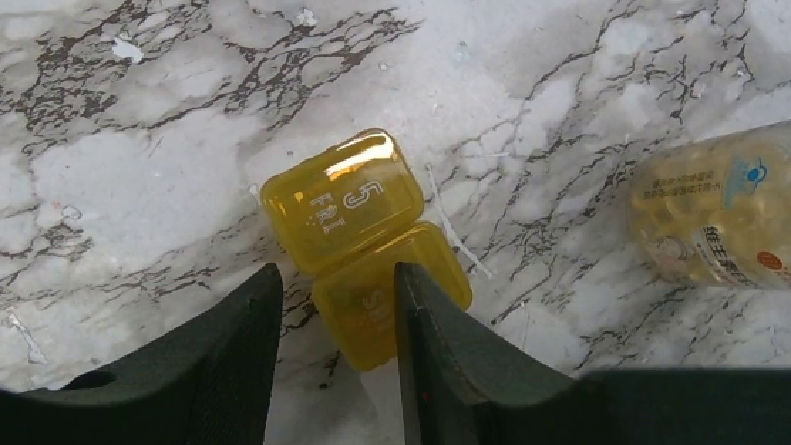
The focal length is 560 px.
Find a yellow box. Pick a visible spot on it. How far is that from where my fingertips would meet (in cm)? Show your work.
Where the fingertips would meet: pixel (338, 276), depth ≈ 14.9 cm
Yellow box: pixel (352, 195), depth ≈ 15.1 cm
Ahead = object depth - fingertip depth = 15.1 - 14.9 = 0.2 cm
Right of the fingertips ≈ 0.4 cm
Down from the fingertips ≈ -2.1 cm
Distance = √(ahead² + right² + down²) = √(0.2² + 0.4² + (-2.1)²) = 2.1 cm
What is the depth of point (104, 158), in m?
0.160
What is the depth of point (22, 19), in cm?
15.8
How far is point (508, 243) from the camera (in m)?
0.188
